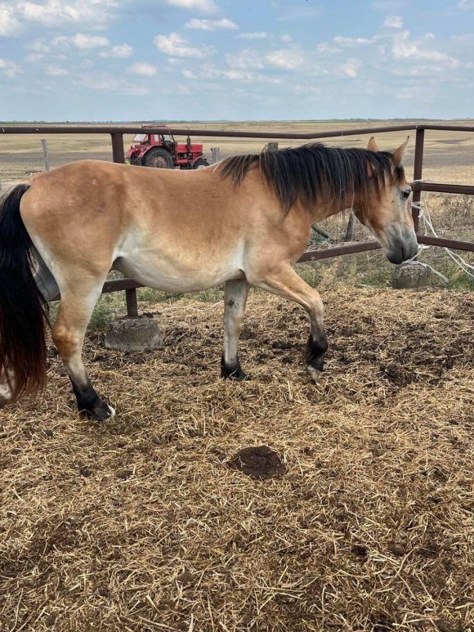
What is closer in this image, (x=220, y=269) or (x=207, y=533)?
(x=207, y=533)

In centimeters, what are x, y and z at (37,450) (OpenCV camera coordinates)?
(-113, 76, 325)

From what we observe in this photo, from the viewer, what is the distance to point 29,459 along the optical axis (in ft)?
10.3

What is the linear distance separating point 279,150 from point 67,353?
2028 millimetres

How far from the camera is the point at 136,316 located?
506cm

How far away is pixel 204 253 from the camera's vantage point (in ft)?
12.0

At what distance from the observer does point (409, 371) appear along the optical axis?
164 inches

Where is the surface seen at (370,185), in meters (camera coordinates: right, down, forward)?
(0.99, -0.96, 4.15)

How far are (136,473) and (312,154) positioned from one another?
2.43m

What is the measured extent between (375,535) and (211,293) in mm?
4547

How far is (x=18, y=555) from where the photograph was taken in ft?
8.04

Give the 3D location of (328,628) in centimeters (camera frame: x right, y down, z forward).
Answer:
(33, 114, 202)

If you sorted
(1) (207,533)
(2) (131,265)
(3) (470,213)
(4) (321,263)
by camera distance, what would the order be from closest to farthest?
1. (1) (207,533)
2. (2) (131,265)
3. (4) (321,263)
4. (3) (470,213)

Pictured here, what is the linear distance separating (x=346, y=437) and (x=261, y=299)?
10.6 feet

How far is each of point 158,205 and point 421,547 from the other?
2373 millimetres

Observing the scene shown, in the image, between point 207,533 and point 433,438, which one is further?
point 433,438

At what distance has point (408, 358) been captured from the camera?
14.5 feet

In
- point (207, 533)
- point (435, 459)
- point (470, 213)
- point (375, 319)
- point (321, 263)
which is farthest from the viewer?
point (470, 213)

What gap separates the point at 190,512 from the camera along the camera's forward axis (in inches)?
105

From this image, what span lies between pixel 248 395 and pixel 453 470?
1.46 metres

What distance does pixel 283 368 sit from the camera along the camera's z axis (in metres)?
4.31

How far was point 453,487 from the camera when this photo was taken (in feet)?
8.99

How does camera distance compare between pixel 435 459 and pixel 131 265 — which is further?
pixel 131 265
